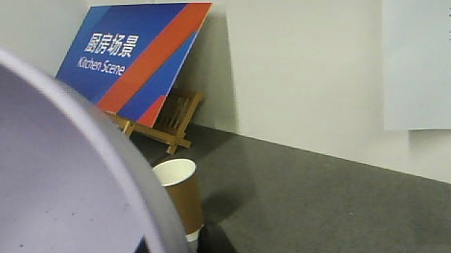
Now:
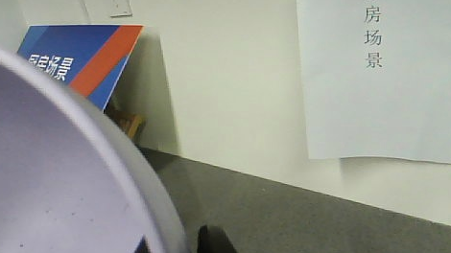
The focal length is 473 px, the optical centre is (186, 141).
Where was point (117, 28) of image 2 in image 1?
[184, 6]
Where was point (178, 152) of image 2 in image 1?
[235, 130]
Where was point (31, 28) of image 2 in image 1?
[91, 8]
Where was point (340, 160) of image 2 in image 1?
[409, 134]
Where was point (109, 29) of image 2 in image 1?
[175, 7]
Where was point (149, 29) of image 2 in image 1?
[217, 6]
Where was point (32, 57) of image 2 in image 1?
[94, 35]
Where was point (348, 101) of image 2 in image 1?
[428, 73]
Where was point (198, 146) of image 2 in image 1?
[257, 123]
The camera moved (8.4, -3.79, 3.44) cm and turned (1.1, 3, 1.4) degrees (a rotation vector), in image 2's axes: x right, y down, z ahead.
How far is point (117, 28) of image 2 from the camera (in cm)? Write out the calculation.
Match in image 1: (184, 6)
Lens distortion: small
With the camera's turn undone = (184, 6) rotated by (-1.1, -3, -1.4) degrees = (156, 16)
Shift in x = 156 - 117 = 39 px
Pixels from centre = 156 - 186 = -30 px
Depth = (focal length · move right - pixels from centre · move ahead) / shift = (473 · 8.4 - (-30) · 3.44) / 39 = (3973.2 - (-103.2)) / 39 = 4076.4 / 39 = 104.5 cm
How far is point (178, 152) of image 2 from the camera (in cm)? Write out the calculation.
Match in image 1: (235, 130)
Lens distortion: small
With the camera's turn undone = (235, 130) rotated by (-1.1, -3, -1.4) degrees = (210, 138)
Shift in x = 210 - 178 = 32 px
Pixels from centre = 210 - 186 = 24 px
Depth = (focal length · move right - pixels from centre · move ahead) / shift = (473 · 8.4 - 24 · 3.44) / 32 = (3973.2 - 82.56) / 32 = 3890.64 / 32 = 121.6 cm
